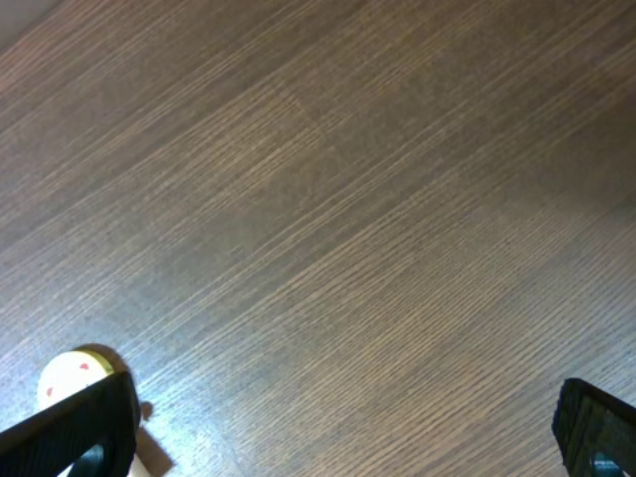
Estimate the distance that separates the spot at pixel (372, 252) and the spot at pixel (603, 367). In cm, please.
15.4
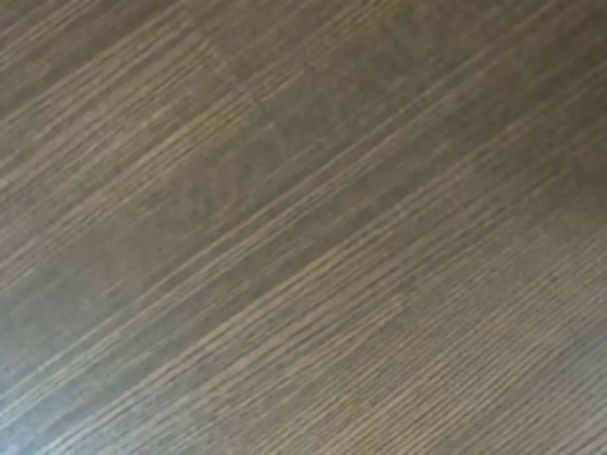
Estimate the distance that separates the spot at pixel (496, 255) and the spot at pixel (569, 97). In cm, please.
6.8
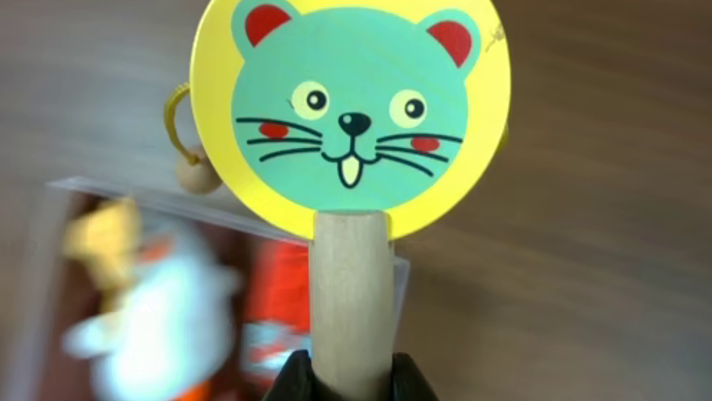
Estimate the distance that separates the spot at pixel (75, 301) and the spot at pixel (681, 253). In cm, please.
37.4
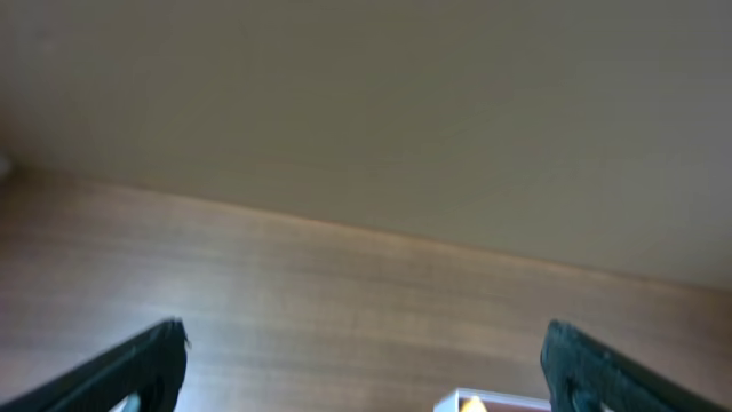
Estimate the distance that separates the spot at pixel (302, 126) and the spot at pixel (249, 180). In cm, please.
15.1
